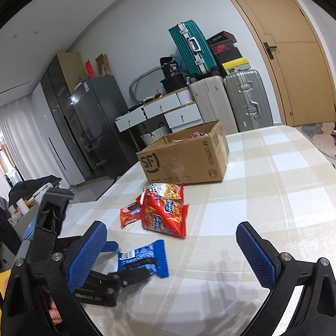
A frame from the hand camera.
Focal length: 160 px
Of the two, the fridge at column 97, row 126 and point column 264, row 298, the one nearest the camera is point column 264, row 298.
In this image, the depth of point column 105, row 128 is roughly 213 cm.
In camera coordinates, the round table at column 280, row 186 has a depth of 26 cm.
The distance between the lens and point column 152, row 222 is 29 cm.
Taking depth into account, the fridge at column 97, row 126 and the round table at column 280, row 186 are 241 cm apart.
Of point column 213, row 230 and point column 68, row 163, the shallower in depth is point column 213, row 230.
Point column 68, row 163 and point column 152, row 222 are 353 cm apart.
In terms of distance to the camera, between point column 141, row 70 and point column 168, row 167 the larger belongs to point column 141, row 70.
